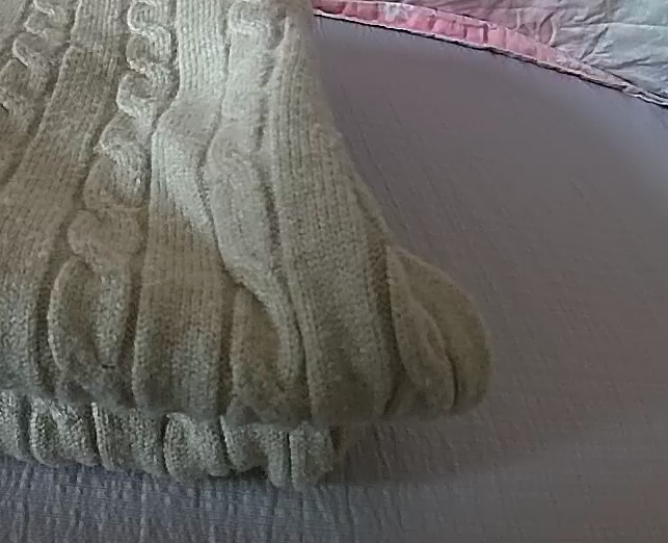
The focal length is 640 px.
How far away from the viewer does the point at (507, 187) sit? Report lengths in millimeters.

The depth is 243mm.

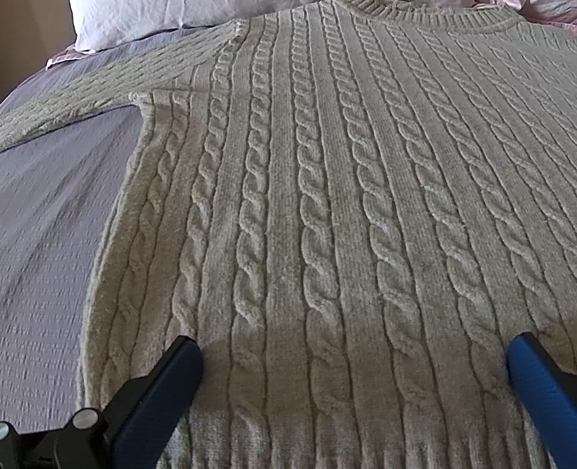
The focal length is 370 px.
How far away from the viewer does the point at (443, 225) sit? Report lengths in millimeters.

The depth is 143mm.

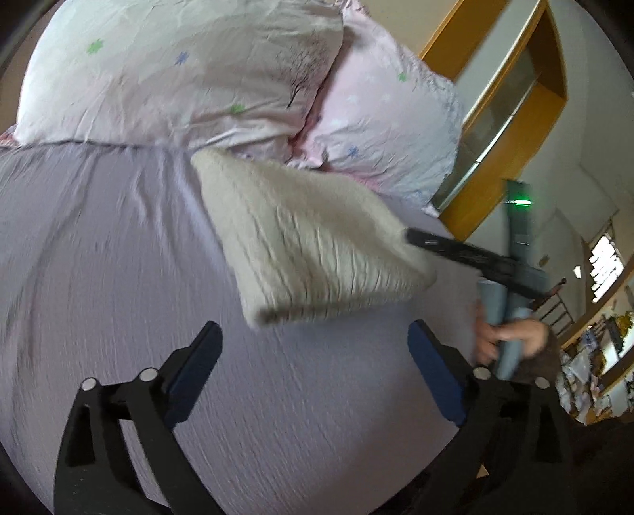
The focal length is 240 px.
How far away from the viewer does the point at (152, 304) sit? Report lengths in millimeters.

The depth is 138mm.

